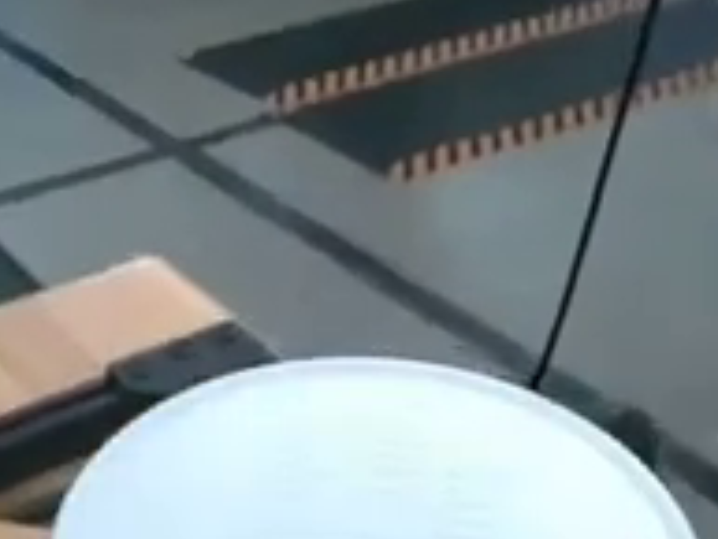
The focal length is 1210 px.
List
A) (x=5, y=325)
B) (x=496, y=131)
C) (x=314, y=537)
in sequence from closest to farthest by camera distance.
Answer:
(x=314, y=537)
(x=5, y=325)
(x=496, y=131)

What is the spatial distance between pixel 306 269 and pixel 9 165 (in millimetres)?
844

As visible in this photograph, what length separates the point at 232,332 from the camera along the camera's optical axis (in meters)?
0.499

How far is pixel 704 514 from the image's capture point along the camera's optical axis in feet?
5.377

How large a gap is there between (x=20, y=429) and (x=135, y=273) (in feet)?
0.504

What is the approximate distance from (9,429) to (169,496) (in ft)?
1.256

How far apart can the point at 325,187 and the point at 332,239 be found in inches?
9.16

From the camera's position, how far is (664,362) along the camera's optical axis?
195.7 cm

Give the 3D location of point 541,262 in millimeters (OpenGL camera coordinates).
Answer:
(329, 9, -2279)

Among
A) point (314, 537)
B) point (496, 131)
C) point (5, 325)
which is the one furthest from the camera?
point (496, 131)

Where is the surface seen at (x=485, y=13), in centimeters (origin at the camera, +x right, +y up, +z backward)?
(34.2, 71.1, -351.8)

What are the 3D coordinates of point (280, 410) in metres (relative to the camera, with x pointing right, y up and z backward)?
(-0.006, -0.011, -0.093)

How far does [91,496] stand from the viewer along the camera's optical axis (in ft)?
0.278

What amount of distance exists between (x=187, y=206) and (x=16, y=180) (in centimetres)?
42.0

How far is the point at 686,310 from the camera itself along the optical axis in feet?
6.868

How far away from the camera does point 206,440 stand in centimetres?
9.0

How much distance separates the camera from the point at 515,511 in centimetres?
8.7

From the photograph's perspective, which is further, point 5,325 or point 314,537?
point 5,325

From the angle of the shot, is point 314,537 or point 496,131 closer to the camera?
point 314,537

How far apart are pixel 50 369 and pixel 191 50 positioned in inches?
113.59

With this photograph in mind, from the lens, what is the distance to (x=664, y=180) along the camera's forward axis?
2.546m

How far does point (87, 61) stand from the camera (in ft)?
10.726
